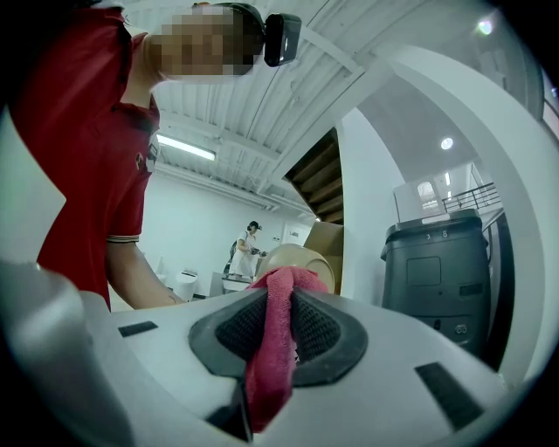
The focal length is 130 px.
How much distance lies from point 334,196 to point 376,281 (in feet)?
5.826

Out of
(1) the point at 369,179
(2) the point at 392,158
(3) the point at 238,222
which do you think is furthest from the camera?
(3) the point at 238,222

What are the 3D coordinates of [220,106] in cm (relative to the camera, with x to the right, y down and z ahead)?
(-87.3, -166.2, 142.3)

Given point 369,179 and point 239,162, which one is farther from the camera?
point 239,162

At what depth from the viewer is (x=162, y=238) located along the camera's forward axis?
8.215 feet

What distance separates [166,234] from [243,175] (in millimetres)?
2356

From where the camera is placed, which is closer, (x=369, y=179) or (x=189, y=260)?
(x=369, y=179)

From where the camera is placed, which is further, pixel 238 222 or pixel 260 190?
pixel 238 222

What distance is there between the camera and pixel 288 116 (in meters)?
1.521

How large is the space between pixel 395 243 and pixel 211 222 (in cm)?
355.3

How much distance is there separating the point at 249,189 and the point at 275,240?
1686mm

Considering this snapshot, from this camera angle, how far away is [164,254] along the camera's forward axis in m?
2.456

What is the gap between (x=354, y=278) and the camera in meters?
0.666

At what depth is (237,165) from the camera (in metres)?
2.635

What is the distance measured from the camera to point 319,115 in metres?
1.248

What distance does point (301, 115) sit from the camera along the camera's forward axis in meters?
1.472

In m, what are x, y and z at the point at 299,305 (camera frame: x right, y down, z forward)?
(0.013, 0.062, 0.089)

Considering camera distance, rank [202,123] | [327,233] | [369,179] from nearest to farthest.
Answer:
[327,233], [369,179], [202,123]

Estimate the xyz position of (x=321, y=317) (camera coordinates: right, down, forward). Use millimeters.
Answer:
(23, 55, 65)

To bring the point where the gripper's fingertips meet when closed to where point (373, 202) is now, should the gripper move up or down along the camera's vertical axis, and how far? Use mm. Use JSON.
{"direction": "up", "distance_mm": 231}

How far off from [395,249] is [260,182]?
2.899 meters

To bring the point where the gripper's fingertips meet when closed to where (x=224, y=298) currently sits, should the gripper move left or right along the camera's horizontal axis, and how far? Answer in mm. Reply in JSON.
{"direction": "left", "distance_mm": 32}

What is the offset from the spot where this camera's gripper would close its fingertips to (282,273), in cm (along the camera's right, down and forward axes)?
(0.8, -1.0, 0.1)

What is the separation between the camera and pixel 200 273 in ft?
9.107

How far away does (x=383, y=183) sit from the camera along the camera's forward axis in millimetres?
1298

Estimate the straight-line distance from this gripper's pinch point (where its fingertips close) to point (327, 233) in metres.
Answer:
0.751

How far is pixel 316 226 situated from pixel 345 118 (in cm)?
154.9
